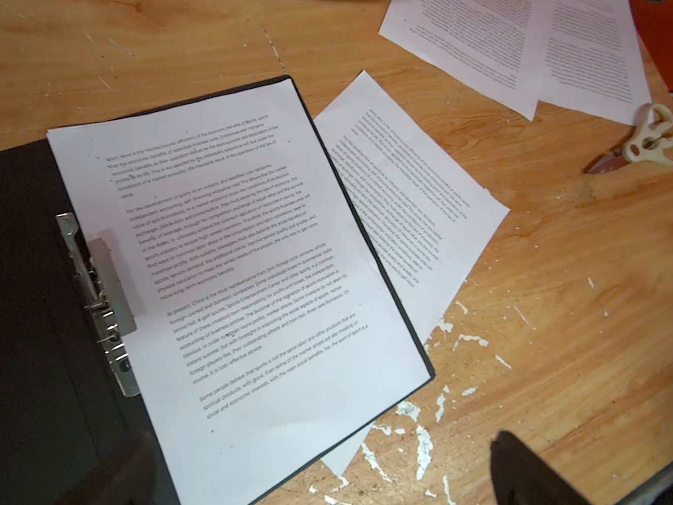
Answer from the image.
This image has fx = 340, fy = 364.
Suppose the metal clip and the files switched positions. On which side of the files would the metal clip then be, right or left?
Right

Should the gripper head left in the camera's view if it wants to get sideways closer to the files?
Yes

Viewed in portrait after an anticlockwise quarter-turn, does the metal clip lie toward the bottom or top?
Bottom

